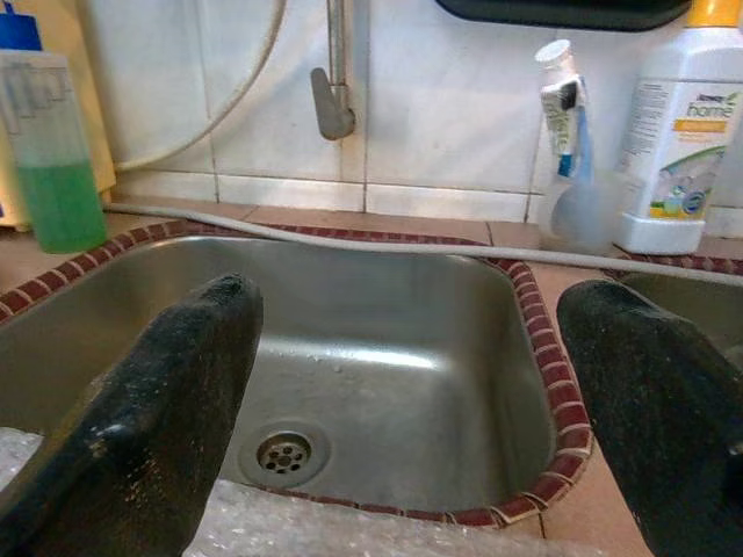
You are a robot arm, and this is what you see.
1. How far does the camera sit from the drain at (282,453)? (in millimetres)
The camera is 447mm from the drain at (282,453).
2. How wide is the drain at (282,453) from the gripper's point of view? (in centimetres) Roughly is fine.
It measures about 5cm.
